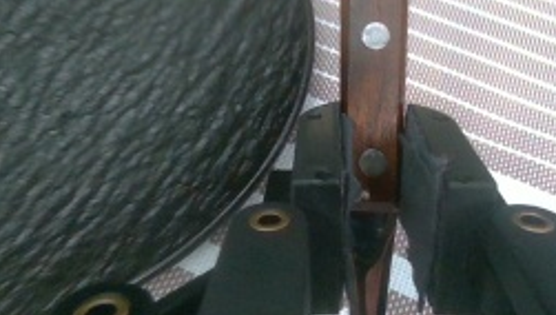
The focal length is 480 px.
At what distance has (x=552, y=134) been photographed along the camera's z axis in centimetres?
18.3

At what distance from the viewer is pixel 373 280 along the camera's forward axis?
9.6cm

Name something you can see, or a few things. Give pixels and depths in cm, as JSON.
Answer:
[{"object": "striped placemat", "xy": [521, 56], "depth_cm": 19.9}, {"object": "black round plate", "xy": [56, 78], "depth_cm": 18.7}]

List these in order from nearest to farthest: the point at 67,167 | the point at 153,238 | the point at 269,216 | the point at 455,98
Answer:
1. the point at 269,216
2. the point at 153,238
3. the point at 67,167
4. the point at 455,98

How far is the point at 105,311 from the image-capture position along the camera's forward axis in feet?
0.21

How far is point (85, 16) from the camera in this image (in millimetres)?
198

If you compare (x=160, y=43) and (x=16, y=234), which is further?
(x=160, y=43)

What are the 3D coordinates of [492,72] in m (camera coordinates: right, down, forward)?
(0.092, -0.036, 0.196)

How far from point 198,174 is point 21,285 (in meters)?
0.06

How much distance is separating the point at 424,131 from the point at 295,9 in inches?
4.28

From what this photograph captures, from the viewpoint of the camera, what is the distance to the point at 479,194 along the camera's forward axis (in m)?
0.07

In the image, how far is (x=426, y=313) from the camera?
15.7cm

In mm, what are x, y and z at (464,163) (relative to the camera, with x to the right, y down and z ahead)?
(31, 1, 79)

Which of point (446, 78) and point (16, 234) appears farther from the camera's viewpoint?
point (446, 78)

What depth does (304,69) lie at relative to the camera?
0.17 metres

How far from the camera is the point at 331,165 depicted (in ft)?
0.26

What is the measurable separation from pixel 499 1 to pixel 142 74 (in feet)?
0.54

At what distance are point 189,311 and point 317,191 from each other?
0.03 metres
